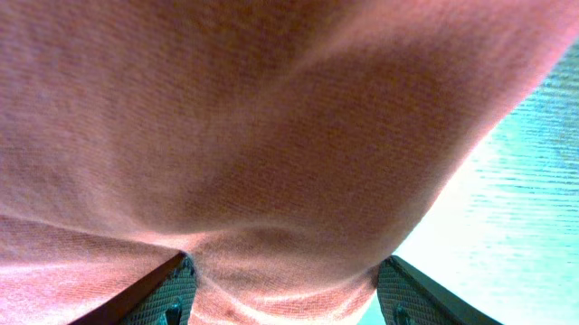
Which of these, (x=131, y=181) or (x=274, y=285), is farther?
(x=274, y=285)

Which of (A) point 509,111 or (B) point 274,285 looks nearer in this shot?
(A) point 509,111

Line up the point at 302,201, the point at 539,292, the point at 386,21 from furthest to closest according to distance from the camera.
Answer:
1. the point at 539,292
2. the point at 302,201
3. the point at 386,21

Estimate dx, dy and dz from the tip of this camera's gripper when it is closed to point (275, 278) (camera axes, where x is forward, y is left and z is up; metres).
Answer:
(0.008, 0.004, -0.006)

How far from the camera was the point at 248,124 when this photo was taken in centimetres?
7.6

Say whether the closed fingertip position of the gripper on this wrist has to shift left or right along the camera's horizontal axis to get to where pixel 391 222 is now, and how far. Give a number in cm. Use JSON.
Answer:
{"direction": "right", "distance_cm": 3.4}

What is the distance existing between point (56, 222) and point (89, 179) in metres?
0.023

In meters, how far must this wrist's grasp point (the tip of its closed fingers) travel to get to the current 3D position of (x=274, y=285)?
0.015

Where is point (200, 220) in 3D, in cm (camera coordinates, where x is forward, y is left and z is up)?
(9.1, 2.7, -1.9)

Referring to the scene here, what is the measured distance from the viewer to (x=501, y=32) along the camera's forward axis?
67 millimetres

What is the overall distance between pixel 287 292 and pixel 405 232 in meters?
0.047

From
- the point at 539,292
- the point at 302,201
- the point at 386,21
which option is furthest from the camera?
the point at 539,292

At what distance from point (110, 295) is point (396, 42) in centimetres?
12.9

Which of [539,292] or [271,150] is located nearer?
[271,150]

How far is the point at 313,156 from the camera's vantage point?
0.081 m

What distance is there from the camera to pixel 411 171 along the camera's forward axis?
0.278 ft

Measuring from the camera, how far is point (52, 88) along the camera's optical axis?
0.230 ft

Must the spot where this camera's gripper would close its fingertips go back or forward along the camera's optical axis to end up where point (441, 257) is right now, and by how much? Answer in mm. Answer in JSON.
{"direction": "forward", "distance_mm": 22}

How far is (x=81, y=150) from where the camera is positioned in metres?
0.079

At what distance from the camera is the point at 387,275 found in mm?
89

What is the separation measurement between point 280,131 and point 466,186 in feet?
0.212

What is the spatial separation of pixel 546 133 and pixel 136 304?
0.115 metres

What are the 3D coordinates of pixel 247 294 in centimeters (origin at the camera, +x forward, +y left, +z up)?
(10.9, 1.5, -5.0)

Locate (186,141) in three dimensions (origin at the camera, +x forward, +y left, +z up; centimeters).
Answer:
(7.8, 2.7, 0.5)

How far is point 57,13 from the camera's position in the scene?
6.1 cm

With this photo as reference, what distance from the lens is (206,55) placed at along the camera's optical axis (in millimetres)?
67

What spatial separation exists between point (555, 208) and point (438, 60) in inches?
3.12
